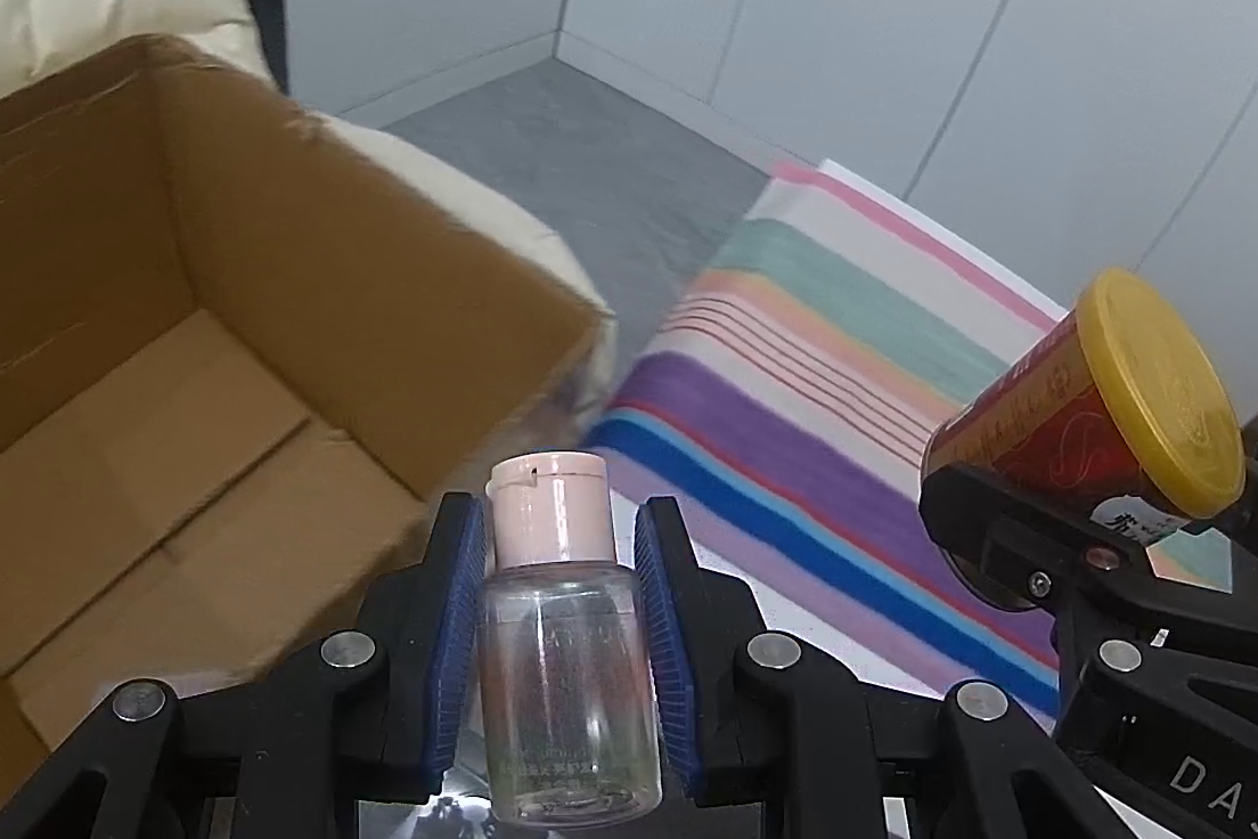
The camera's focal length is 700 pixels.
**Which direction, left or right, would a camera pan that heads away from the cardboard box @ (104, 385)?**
right

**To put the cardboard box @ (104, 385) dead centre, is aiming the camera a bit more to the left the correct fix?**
yes

